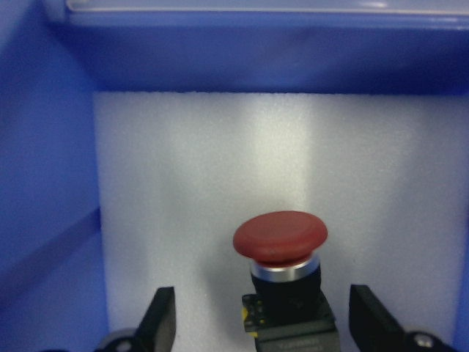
Prompt: The red button at 282,238 relative to the end effector axis, up/down, as seen from the wrist camera (centimetres)?
Response: up by 3.5 cm

Prompt: What lateral offset separates the red button at 282,238 from the gripper's fingertips (centimetres)?
Response: right by 0.7 cm

